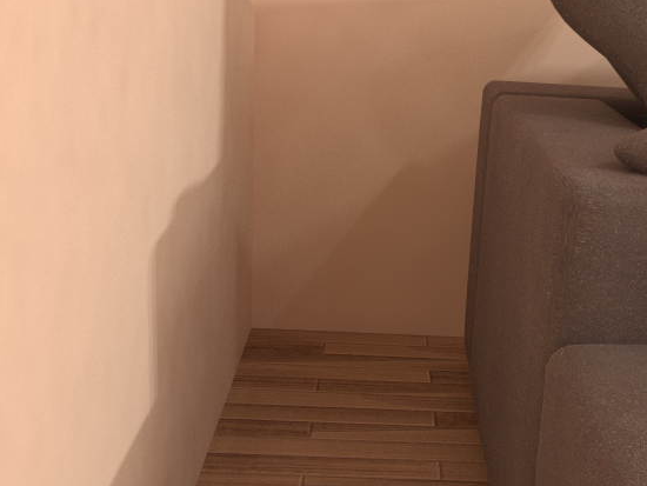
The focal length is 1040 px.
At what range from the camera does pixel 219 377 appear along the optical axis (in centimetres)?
238

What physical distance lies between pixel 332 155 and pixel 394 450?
0.91 meters

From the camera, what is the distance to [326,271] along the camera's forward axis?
2.94 meters

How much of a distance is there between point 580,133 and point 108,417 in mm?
934

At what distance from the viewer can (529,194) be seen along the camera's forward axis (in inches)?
65.0

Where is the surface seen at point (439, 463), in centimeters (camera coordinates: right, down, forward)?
(25, 47, 221)

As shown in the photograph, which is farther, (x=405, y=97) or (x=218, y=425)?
(x=405, y=97)

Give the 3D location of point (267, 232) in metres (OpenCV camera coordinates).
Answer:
(-0.15, -0.03, 2.92)

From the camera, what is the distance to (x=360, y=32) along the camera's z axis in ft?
9.04

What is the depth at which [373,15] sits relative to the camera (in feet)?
9.00

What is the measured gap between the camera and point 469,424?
7.89 feet

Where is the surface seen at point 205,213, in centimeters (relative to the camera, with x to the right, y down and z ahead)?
(-23, -6, 209)

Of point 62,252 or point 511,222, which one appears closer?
point 62,252

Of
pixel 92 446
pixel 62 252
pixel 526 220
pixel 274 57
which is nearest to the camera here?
pixel 62 252

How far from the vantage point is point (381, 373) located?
2.69 metres

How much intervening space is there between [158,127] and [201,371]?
0.67m

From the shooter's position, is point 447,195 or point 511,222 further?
point 447,195

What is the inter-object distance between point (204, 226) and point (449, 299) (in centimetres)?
106

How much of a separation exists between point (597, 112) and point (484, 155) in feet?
1.29

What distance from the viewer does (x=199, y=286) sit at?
2054 mm

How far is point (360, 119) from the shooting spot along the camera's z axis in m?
2.82

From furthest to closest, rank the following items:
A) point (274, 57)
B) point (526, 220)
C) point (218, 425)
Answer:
1. point (274, 57)
2. point (218, 425)
3. point (526, 220)

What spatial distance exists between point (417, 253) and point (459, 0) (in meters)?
0.69
